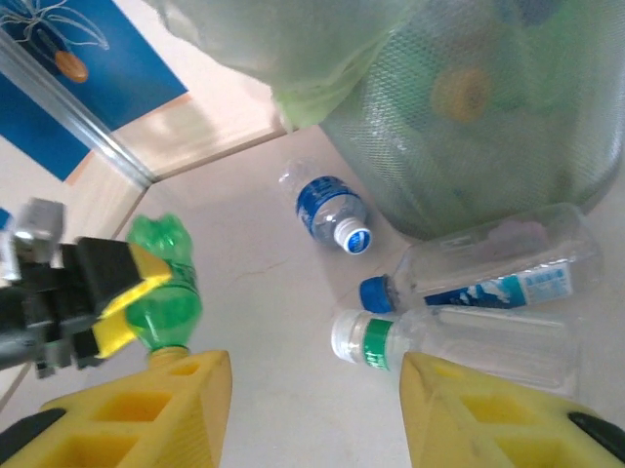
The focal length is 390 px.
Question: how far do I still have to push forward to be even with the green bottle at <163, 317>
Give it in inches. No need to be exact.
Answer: 6 in

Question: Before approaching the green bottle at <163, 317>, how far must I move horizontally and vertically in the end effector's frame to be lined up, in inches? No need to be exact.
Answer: Left: 4 in / down: 4 in

